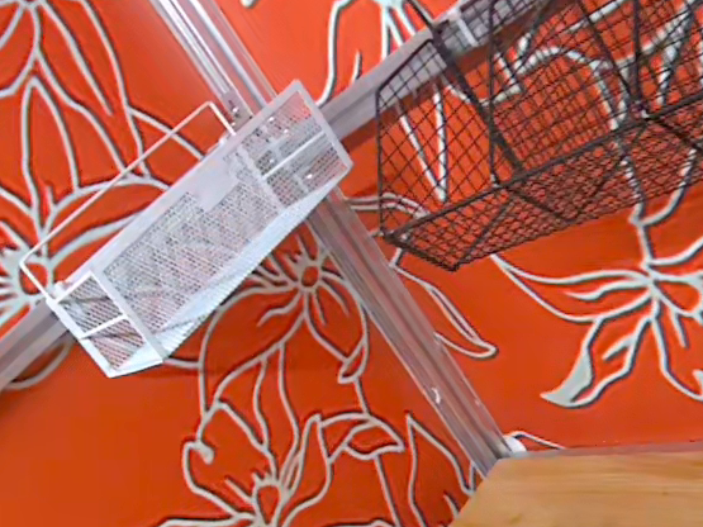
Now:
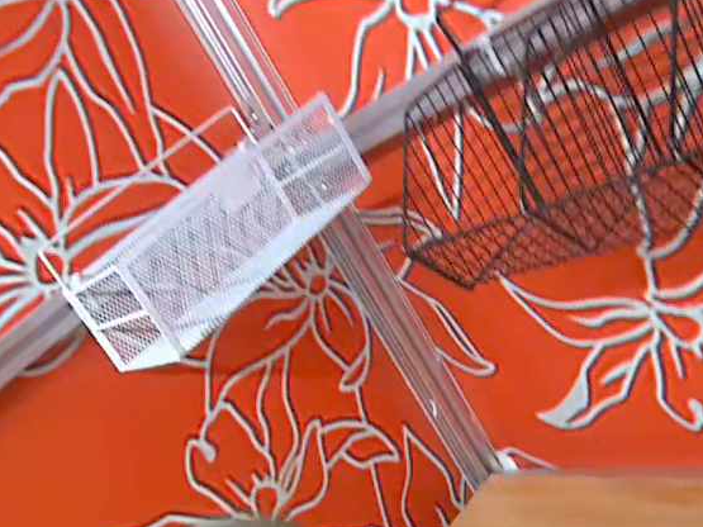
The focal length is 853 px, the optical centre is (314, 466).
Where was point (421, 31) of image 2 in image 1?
[392, 8]
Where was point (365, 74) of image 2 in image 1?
[341, 57]
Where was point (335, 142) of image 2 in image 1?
[315, 129]
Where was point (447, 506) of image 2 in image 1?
[455, 493]
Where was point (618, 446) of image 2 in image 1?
[625, 422]
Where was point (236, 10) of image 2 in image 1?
[208, 2]
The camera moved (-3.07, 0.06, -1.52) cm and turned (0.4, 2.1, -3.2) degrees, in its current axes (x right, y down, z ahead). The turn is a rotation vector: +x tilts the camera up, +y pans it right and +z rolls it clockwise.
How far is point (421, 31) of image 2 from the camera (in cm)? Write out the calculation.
Match in image 1: (392, 8)
Lens distortion: small, but non-square pixels can throw off triangulation
Depth by eye ≈ 70.1 cm
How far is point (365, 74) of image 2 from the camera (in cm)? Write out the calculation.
Match in image 1: (341, 57)
Lens distortion: small, but non-square pixels can throw off triangulation
Depth by eye ≈ 77.1 cm
